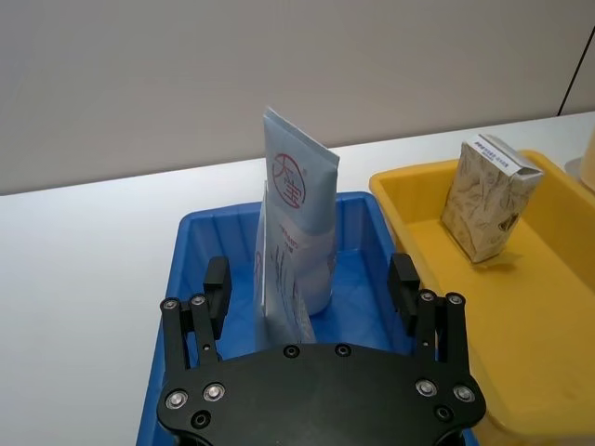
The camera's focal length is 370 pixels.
**Of the two, the spot at (224, 139) and the spot at (430, 308), which is closest to the camera? Answer in JSON.**
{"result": "spot at (430, 308)"}

**The spot at (421, 86) farther than the spot at (421, 415) by (m)? Answer in JSON.**
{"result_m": 0.404}

**Which one's further back, the spot at (45, 120) or the spot at (361, 432)? Answer in JSON.**
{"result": "spot at (45, 120)"}

**From where this photo was taken, how far away is the spot at (434, 85) (m)? Answer in JSON.**
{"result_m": 0.511}

**How far is the spot at (224, 139) to the spot at (421, 415) (m)? Answer in JSON.**
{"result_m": 0.451}

**Measure the straight-line distance from the spot at (361, 432) to the spot at (421, 86). Report lengths in m. Answer in JSON.**
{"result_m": 0.503}

